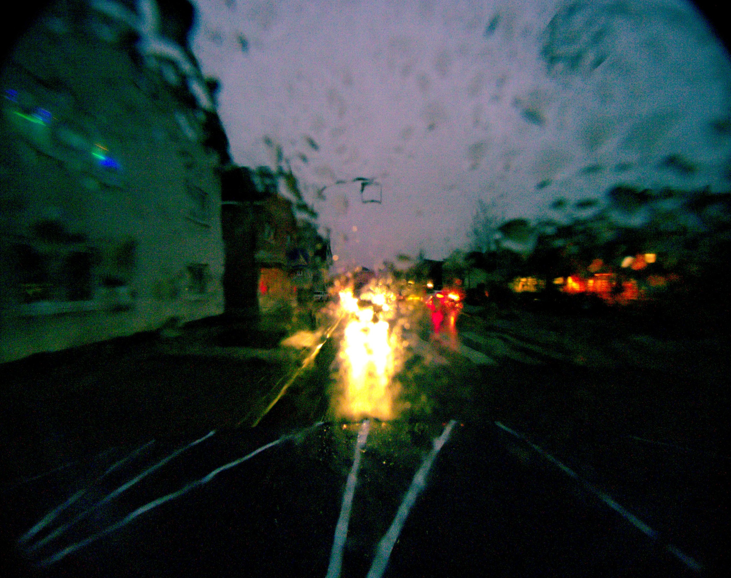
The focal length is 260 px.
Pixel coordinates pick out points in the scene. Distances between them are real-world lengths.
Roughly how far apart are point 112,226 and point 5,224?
191cm

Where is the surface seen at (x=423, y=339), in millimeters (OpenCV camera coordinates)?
(1919, 1616, 8773)

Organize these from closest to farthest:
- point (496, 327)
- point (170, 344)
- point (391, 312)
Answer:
point (170, 344)
point (496, 327)
point (391, 312)

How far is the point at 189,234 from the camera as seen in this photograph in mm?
8679

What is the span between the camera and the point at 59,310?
4.75 metres

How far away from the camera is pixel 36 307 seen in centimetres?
459

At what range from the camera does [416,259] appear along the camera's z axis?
2761cm

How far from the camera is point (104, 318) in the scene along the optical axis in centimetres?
556

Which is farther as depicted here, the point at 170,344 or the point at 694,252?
the point at 170,344

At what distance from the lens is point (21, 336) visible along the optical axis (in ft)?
13.5

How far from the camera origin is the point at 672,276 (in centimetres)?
2359

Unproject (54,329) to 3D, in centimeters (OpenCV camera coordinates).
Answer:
(-559, 68, 460)

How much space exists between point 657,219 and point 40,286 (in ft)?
128

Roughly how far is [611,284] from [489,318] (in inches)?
324

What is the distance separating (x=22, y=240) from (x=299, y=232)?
19.9 meters

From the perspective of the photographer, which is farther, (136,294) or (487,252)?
(487,252)

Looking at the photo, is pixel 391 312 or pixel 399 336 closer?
pixel 399 336

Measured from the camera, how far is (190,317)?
8.64m

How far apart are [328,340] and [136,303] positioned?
17.2 feet

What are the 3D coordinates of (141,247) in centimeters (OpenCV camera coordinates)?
(-579, -115, 659)

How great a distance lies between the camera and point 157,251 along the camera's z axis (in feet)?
23.5

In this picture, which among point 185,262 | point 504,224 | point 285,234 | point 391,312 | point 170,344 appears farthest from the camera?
point 285,234

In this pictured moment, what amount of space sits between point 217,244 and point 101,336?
19.1ft
